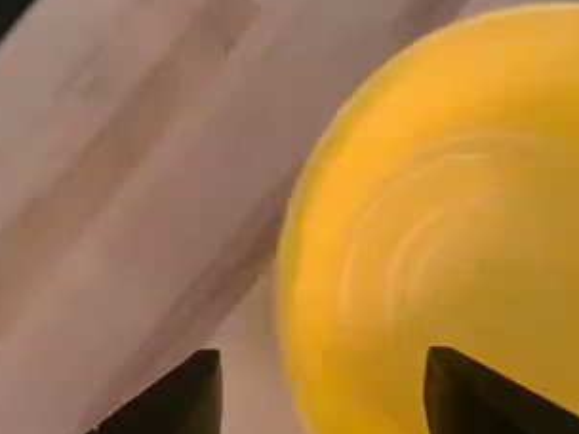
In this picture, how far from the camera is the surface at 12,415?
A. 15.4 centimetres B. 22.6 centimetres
A.
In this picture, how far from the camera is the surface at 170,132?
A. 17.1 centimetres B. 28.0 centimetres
A.
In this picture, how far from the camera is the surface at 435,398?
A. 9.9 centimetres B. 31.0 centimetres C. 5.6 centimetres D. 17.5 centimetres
A.
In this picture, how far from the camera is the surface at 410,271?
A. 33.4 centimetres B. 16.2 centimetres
B.
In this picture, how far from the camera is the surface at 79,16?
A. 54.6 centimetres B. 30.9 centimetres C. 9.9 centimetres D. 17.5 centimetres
D.
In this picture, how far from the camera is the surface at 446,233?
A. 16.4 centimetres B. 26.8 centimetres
A.
